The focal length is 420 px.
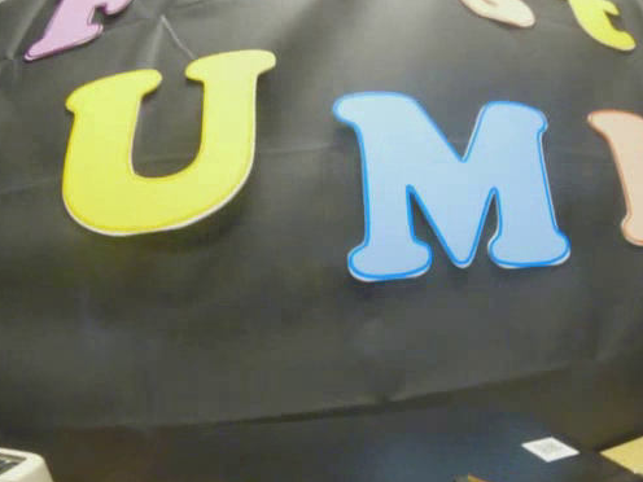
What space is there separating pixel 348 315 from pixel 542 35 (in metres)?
0.748

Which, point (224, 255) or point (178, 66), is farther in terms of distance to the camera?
point (178, 66)

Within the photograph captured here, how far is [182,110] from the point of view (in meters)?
0.573

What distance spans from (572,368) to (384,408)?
304mm

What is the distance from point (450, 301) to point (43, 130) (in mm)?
698

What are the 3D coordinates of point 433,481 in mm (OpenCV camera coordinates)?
(72, 173, 216)

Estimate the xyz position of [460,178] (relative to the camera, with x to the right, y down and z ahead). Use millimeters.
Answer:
(196, -107, 566)

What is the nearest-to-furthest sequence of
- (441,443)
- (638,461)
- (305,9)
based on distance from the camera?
1. (441,443)
2. (638,461)
3. (305,9)

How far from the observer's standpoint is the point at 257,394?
49.4 centimetres

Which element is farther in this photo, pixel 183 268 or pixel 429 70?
pixel 429 70

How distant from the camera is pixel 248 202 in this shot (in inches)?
21.10

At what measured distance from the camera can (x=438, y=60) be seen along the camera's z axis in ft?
2.038

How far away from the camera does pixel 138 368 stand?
1.575 ft

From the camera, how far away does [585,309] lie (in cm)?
54.0

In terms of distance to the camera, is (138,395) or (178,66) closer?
(138,395)

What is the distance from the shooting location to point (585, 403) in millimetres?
509

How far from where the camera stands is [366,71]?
0.603 m

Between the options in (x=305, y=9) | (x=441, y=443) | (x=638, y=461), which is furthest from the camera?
(x=305, y=9)

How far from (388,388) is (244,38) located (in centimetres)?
66.6

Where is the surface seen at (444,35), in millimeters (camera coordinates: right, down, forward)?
(207, -429, 640)

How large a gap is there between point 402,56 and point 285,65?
188 mm

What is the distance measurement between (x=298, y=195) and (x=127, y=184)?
9.31 inches

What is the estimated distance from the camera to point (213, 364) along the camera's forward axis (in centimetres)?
49.4
